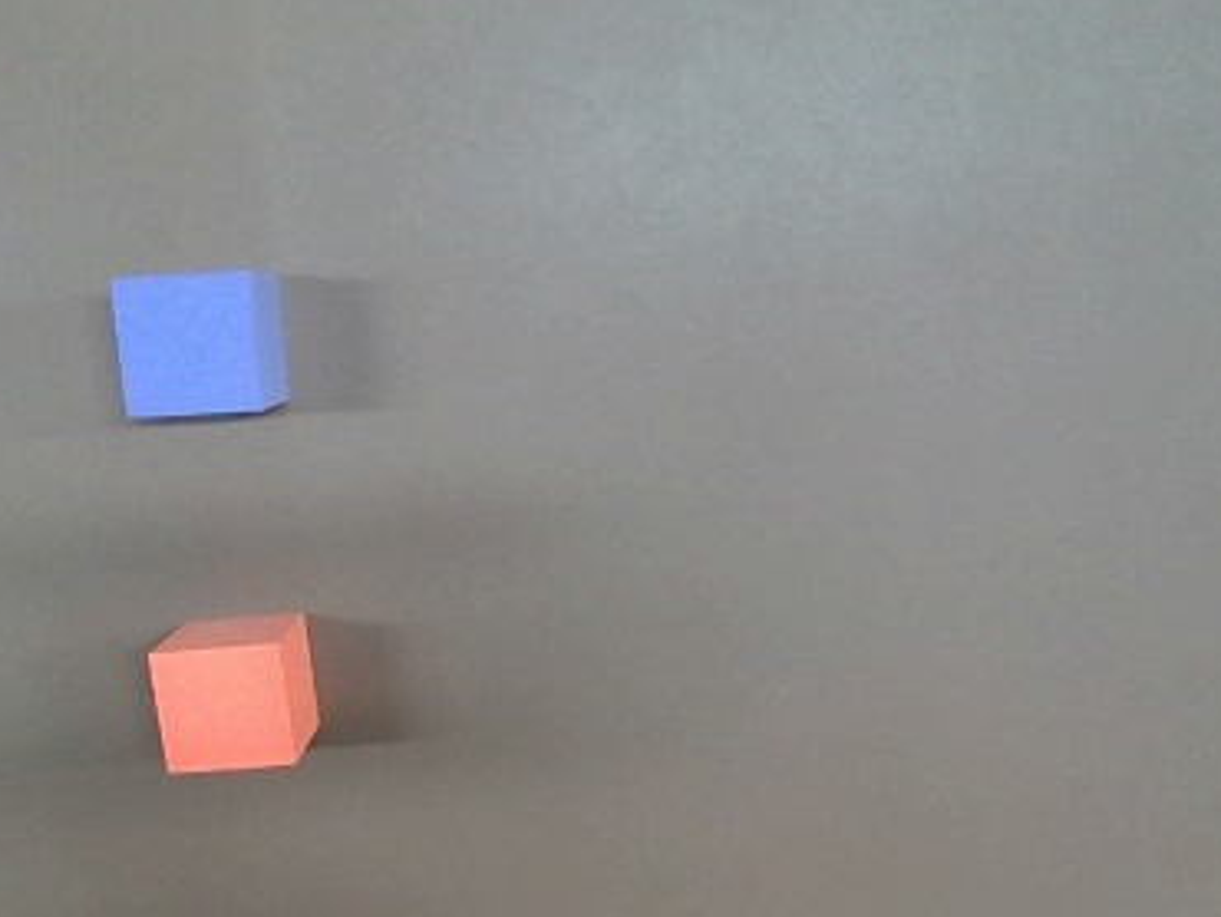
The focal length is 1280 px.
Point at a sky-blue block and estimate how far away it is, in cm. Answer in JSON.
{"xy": [202, 347], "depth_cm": 54.9}
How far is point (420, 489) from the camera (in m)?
0.63
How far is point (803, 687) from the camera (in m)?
0.66
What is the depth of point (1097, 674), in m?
0.66
